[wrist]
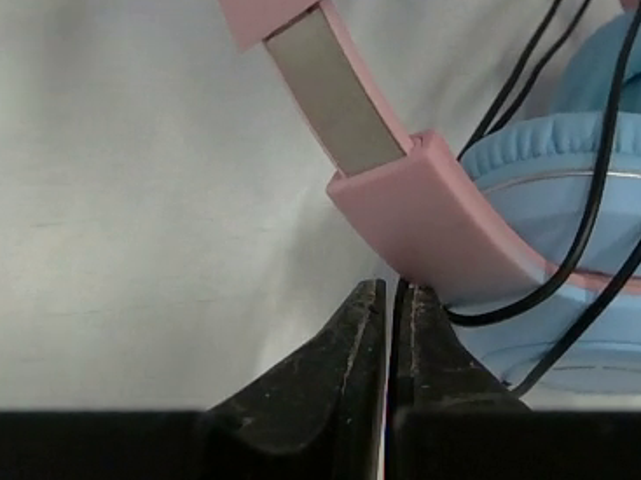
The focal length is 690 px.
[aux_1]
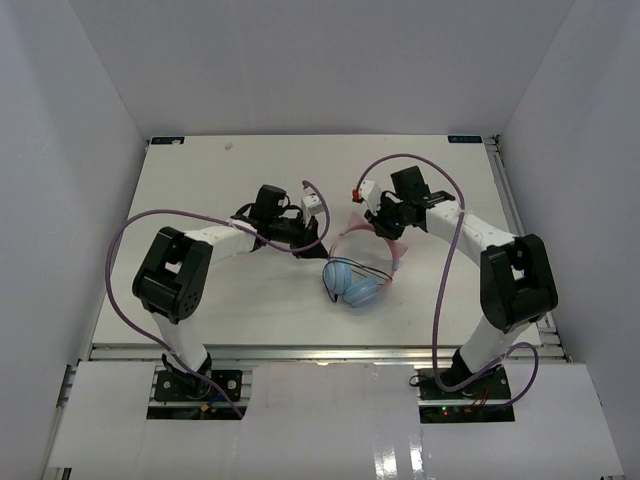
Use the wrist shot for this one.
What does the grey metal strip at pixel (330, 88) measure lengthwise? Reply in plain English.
Somewhere around 2.9 cm.
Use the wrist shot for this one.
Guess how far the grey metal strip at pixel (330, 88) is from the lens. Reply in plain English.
Roughly 12.2 cm.
